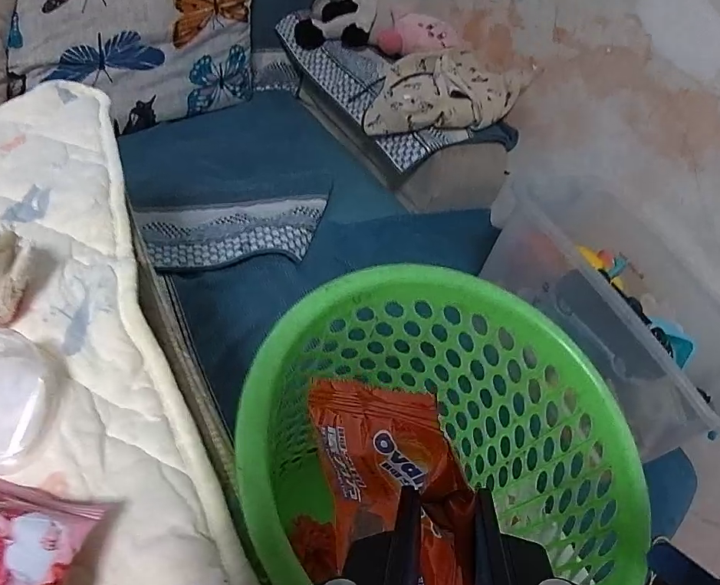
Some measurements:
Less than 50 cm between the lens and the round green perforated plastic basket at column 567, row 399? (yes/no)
yes
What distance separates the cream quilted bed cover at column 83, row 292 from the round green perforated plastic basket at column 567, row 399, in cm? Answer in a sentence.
Measured point to point, the cream quilted bed cover at column 83, row 292 and the round green perforated plastic basket at column 567, row 399 are 33.9 cm apart.
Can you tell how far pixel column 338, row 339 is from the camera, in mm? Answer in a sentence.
Seen from the camera, pixel column 338, row 339 lies at a depth of 308 mm.
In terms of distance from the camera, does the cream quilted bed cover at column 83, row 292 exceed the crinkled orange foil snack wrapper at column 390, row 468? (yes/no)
yes
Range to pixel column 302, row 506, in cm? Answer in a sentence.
The camera sees pixel column 302, row 506 at a depth of 41.2 cm.
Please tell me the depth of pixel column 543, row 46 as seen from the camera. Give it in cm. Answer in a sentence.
Pixel column 543, row 46 is at a depth of 83.6 cm.
